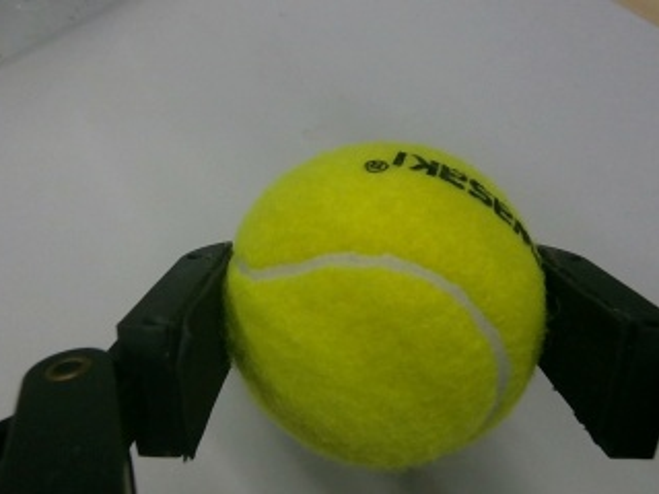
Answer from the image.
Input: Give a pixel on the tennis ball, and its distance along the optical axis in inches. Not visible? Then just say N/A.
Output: [384, 309], 2.7 inches
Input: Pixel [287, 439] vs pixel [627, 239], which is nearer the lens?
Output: I'd say pixel [287, 439].
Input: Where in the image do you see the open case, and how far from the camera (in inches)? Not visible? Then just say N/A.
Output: N/A
